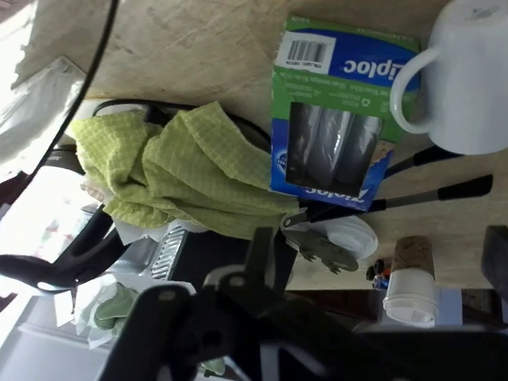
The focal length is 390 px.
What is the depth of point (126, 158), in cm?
51.7
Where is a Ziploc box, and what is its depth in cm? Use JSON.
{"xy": [339, 61], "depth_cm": 33.3}
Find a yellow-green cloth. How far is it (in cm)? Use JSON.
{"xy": [183, 171], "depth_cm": 51.8}
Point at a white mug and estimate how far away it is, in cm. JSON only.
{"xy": [479, 61], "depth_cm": 29.6}
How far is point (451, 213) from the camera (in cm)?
58.7
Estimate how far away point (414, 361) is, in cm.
8.6
